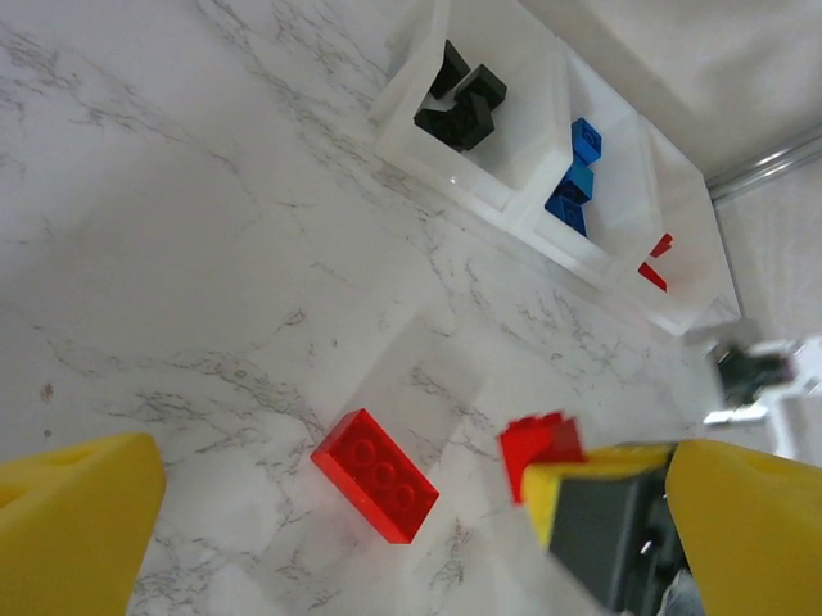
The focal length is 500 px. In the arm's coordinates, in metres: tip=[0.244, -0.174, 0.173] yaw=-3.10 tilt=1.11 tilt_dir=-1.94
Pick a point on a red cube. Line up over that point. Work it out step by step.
Red cube: pixel (357, 456)
Where the gripper would land: (176, 503)
Gap right in the picture ~ 0.074 m
Gap up in the picture ~ 0.025 m
Picture right, in the arm's axes = (cos(yaw), sin(yaw)) = (cos(-3.10), sin(-3.10)) = (-0.999, -0.042)
Picture up, in the arm's axes = (-sin(yaw), cos(yaw)) = (0.042, -0.999)
Move = gap right * picture right + gap up * picture up = 0.074 * (-0.999, -0.042) + 0.025 * (0.042, -0.999) = (-0.073, -0.028) m
Target = tip + move = (0.244, -0.174) + (-0.073, -0.028) = (0.171, -0.202) m
Distance to move = sqrt((-0.073)**2 + (-0.028)**2) = 0.078 m
Lined up to begin with (within 0.02 m)? 0.078 >= 0.02, so no
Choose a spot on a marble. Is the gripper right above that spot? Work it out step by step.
Marble: pixel (226, 281)
Where the gripper would land: (176, 503)
Gap right in the picture ~ 0.003 m
Gap up in the picture ~ 0.108 m
Picture right, in the arm's axes = (cos(yaw), sin(yaw)) = (cos(-3.10), sin(-3.10)) = (-0.999, -0.042)
Picture up, in the arm's axes = (-sin(yaw), cos(yaw)) = (0.042, -0.999)
Move = gap right * picture right + gap up * picture up = 0.003 * (-0.999, -0.042) + 0.108 * (0.042, -0.999) = (0.002, -0.108) m
Target = tip + move = (0.244, -0.174) + (0.002, -0.108) = (0.246, -0.282) m
Distance to move = sqrt(0.002**2 + (-0.108)**2) = 0.108 m
Lined up (within 0.02 m)? 0.108 >= 0.02, so no
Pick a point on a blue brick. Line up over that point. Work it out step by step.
Blue brick: pixel (586, 141)
Where the gripper would land: (176, 503)
Gap right in the picture ~ 0.285 m
Gap up in the picture ~ 0.328 m
Picture right, in the arm's axes = (cos(yaw), sin(yaw)) = (cos(-3.10), sin(-3.10)) = (-0.999, -0.042)
Picture up, in the arm's axes = (-sin(yaw), cos(yaw)) = (0.042, -0.999)
Move = gap right * picture right + gap up * picture up = 0.285 * (-0.999, -0.042) + 0.328 * (0.042, -0.999) = (-0.271, -0.340) m
Target = tip + move = (0.244, -0.174) + (-0.271, -0.340) = (-0.027, -0.514) m
Distance to move = sqrt((-0.271)**2 + (-0.340)**2) = 0.435 m
Lined up to begin with (within 0.02 m)? 0.435 >= 0.02, so no
